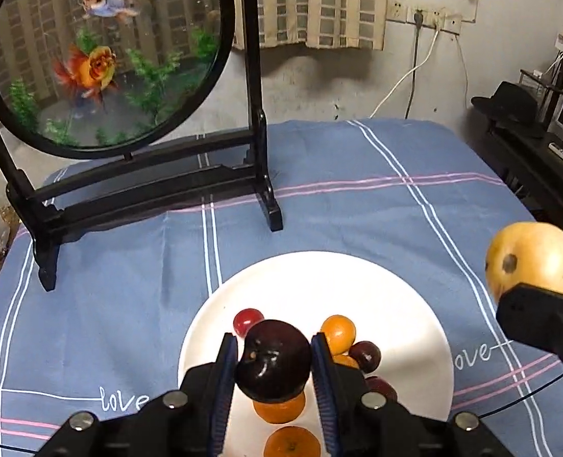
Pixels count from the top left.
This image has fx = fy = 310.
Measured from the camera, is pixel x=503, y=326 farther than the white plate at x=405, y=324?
No
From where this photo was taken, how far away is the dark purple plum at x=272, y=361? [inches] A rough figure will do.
About 4 inches
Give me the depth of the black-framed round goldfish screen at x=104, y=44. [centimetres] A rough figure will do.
About 25 centimetres
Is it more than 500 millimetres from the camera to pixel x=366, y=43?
Yes
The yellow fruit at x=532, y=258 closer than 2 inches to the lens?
No
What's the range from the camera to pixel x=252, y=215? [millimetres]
About 440 millimetres
